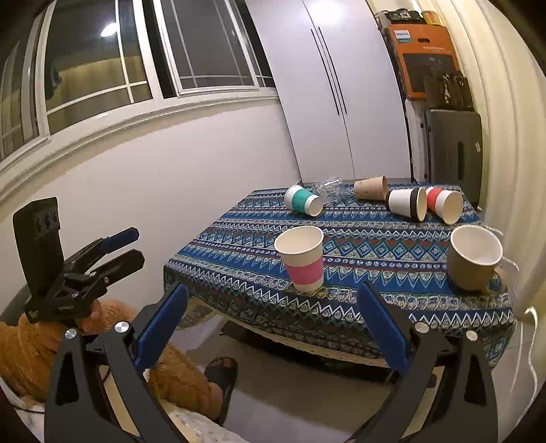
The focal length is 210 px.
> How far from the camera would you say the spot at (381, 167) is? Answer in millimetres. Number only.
1507
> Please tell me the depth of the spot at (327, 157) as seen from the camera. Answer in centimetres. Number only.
169.7
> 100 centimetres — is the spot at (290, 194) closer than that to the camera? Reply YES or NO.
YES
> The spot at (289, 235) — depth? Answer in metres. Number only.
0.342
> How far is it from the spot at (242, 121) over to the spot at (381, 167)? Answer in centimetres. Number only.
114.7
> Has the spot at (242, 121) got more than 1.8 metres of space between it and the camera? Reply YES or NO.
NO
